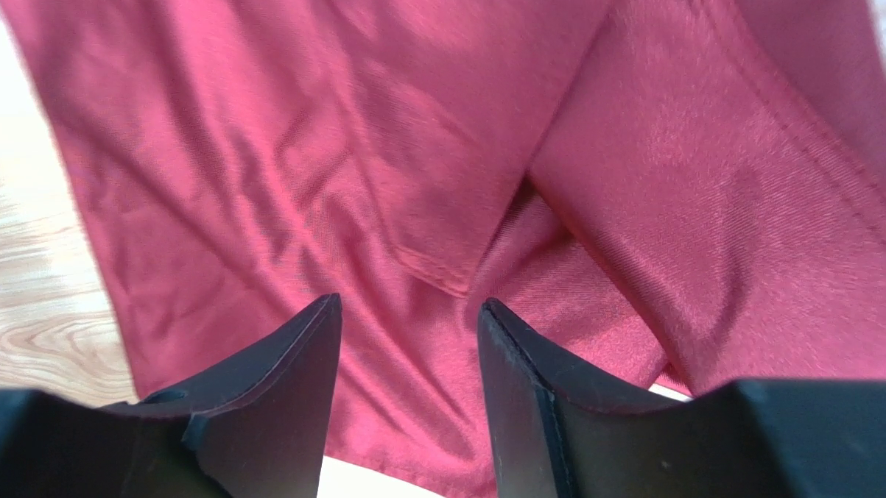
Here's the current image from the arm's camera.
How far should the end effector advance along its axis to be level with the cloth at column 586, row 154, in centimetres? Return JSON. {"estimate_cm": 4.5}
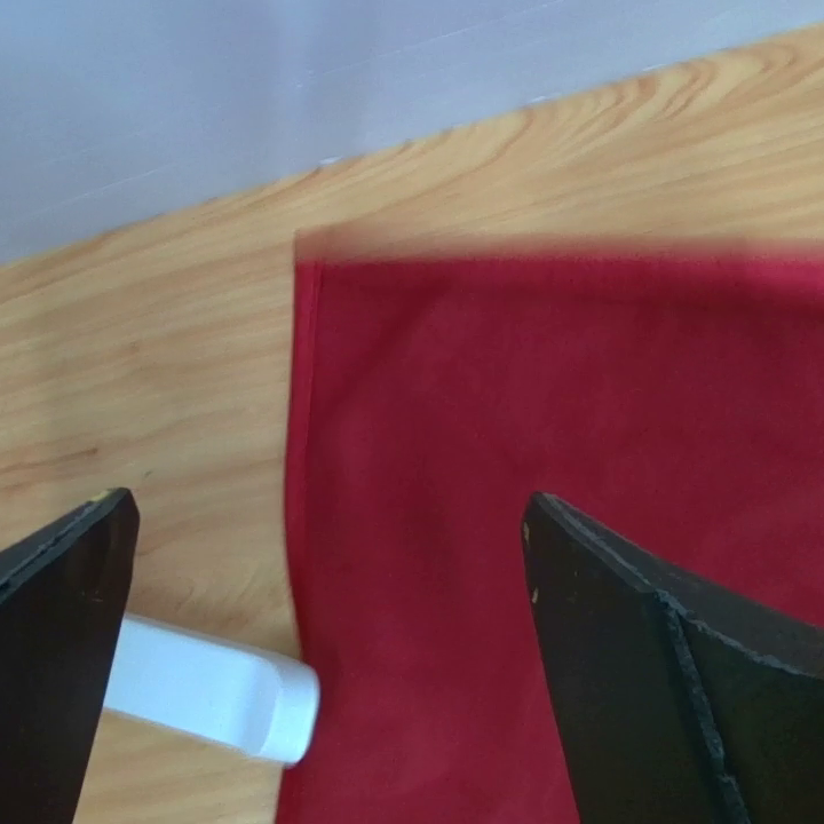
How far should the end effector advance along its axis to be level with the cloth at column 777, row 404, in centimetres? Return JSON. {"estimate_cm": 8.1}
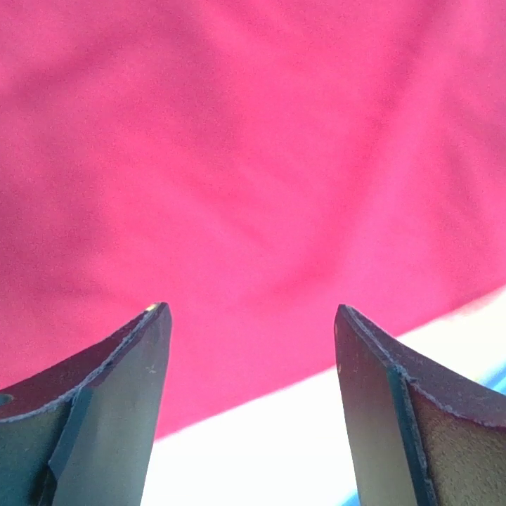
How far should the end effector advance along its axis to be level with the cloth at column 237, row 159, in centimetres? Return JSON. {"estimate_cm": 15.4}
